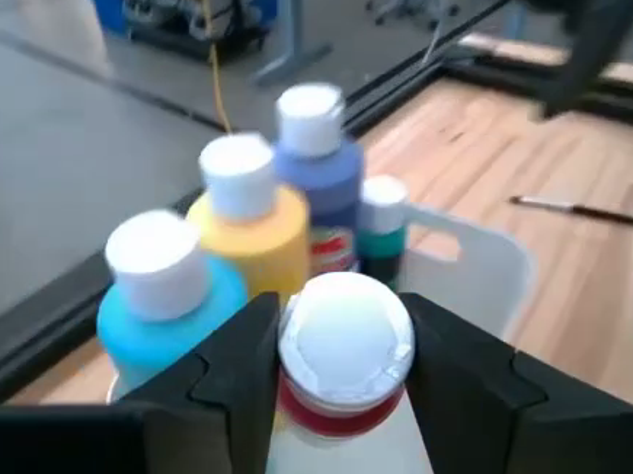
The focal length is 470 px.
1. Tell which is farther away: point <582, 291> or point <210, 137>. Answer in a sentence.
Point <210, 137> sits farther back.
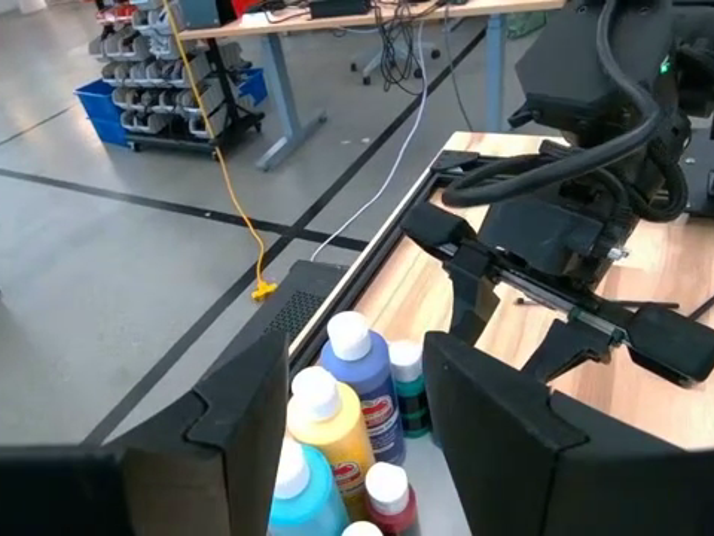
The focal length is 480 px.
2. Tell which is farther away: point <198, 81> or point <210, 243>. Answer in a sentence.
Point <198, 81> sits farther back.
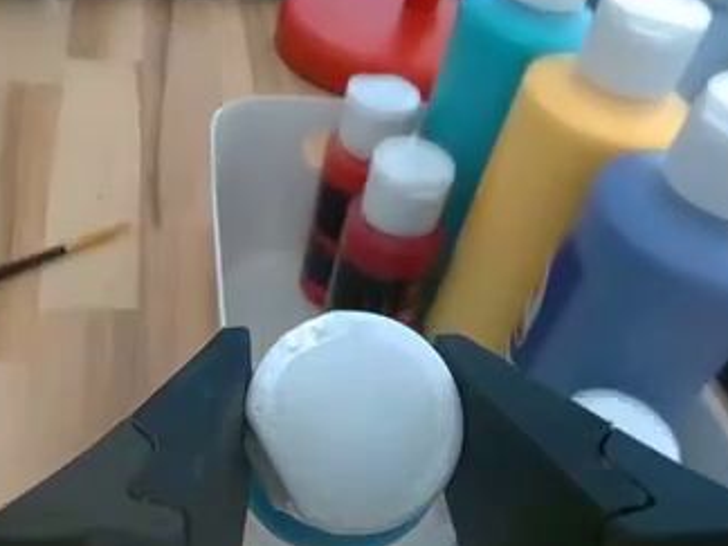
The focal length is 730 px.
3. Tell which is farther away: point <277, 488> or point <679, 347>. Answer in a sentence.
Point <679, 347> sits farther back.
